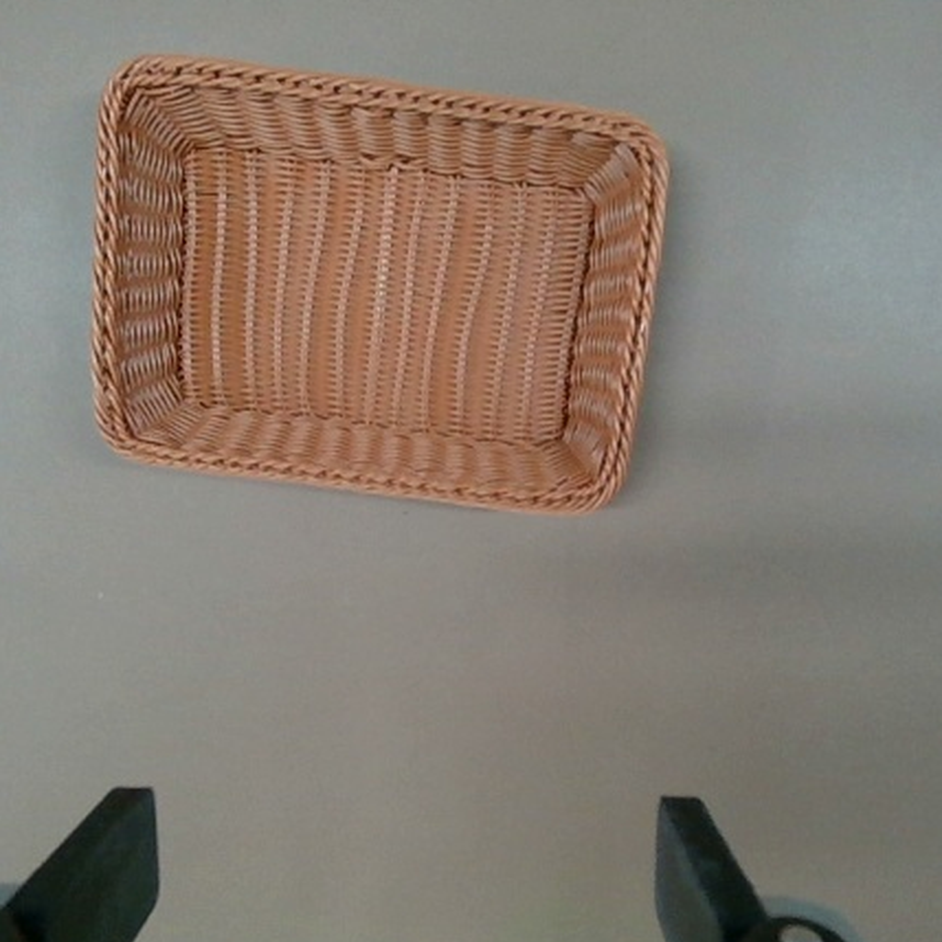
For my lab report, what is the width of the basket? 24.5 cm
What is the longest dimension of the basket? 34.4 cm
